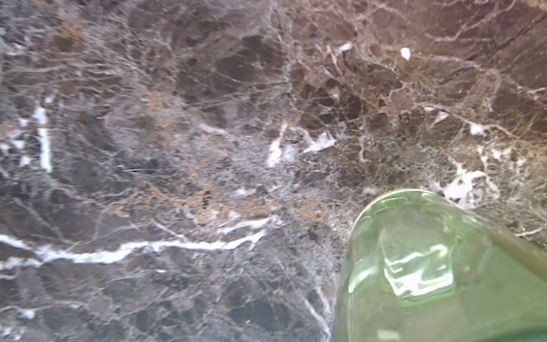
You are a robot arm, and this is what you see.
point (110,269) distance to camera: 0.284m
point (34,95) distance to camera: 0.287m
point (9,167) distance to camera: 0.292m
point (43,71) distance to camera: 0.285m
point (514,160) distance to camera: 0.234m
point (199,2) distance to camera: 0.265m
